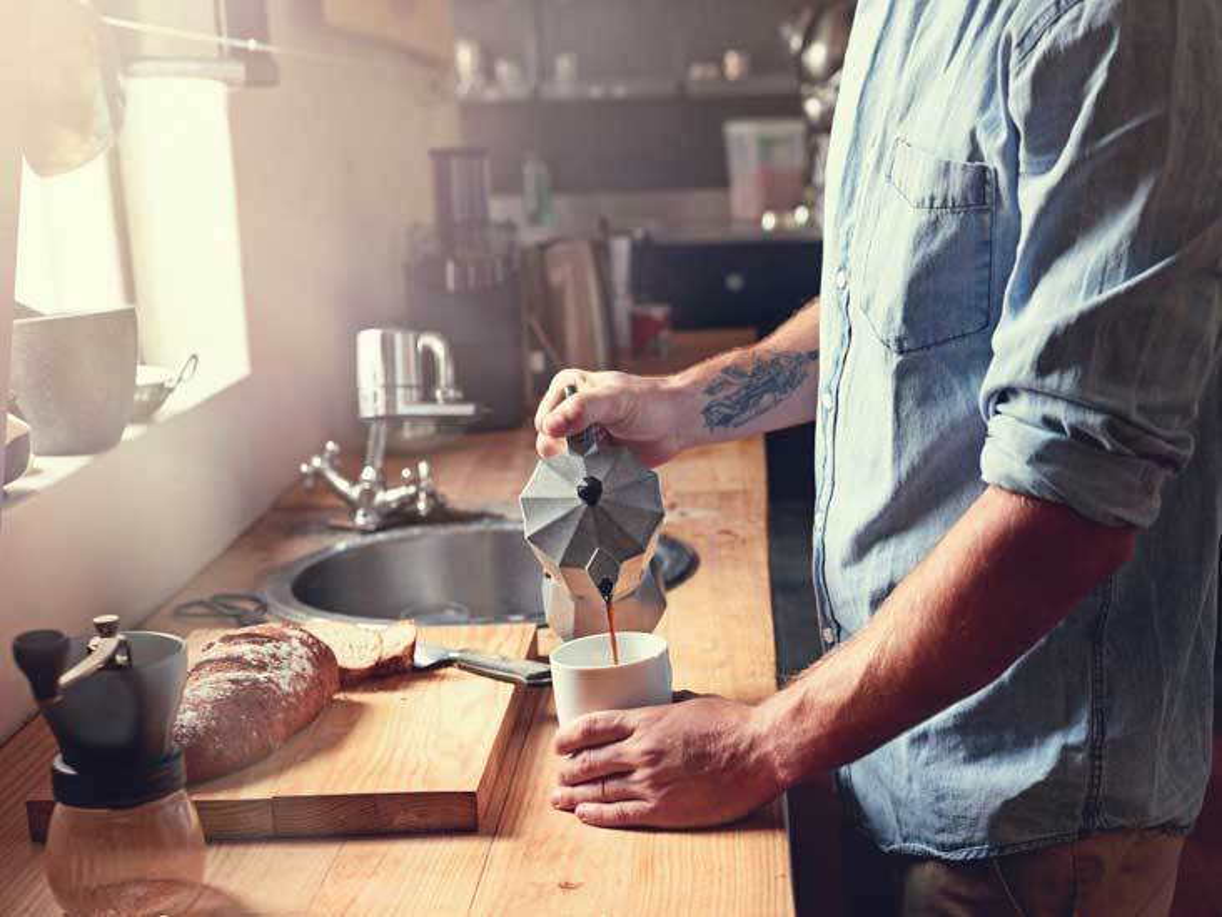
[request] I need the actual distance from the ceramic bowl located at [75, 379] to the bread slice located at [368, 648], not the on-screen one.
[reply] Close to 0.37 m.
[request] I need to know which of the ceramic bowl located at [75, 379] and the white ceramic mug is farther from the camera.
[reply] That would be the ceramic bowl.
